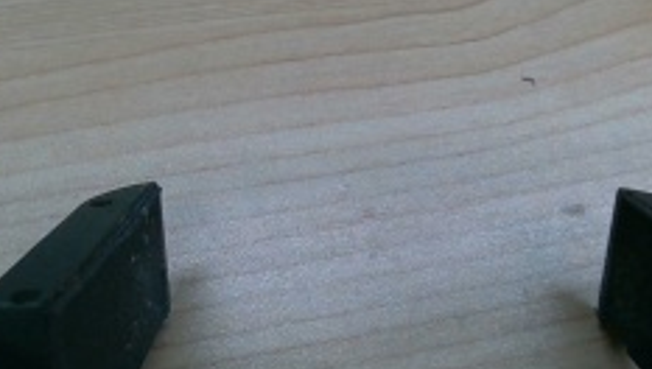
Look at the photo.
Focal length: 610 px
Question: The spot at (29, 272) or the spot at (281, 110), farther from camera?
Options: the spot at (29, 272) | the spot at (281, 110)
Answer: the spot at (281, 110)

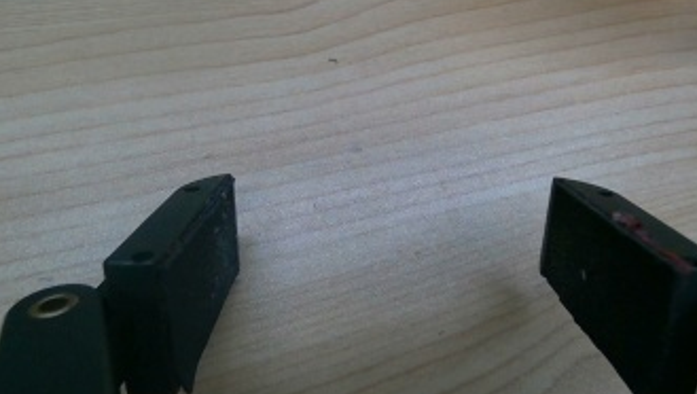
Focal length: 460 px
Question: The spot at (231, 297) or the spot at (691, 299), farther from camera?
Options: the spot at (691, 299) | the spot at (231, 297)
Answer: the spot at (231, 297)

